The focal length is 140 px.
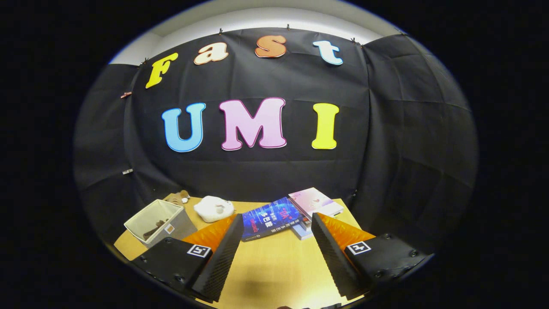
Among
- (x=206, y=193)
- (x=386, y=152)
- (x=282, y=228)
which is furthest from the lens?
(x=206, y=193)

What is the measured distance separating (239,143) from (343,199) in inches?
33.34

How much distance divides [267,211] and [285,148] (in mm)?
406

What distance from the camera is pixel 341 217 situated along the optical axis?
56.1 centimetres

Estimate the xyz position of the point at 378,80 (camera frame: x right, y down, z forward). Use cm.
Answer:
(72.5, -65.8, 65.7)

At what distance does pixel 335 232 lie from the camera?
9.7 centimetres

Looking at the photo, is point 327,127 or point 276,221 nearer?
point 276,221

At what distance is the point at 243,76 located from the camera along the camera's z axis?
659mm

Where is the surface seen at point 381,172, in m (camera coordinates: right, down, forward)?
(0.652, 0.088, 0.721)

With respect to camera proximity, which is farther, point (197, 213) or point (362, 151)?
point (362, 151)

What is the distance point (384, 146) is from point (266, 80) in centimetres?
85.9

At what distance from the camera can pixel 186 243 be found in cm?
6.4

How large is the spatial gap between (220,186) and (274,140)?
1.532ft

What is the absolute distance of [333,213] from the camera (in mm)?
489

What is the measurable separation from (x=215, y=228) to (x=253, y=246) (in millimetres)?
451

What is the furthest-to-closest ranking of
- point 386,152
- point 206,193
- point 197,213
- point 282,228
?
point 206,193, point 386,152, point 197,213, point 282,228

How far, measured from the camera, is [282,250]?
0.412 meters

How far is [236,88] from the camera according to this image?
26.51 inches

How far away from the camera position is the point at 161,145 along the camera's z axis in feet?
2.351

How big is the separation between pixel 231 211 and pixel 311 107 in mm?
765

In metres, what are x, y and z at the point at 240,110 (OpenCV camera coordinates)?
(-0.208, -0.309, 0.710)

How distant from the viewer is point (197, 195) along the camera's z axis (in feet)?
2.799

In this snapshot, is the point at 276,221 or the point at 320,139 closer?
the point at 276,221
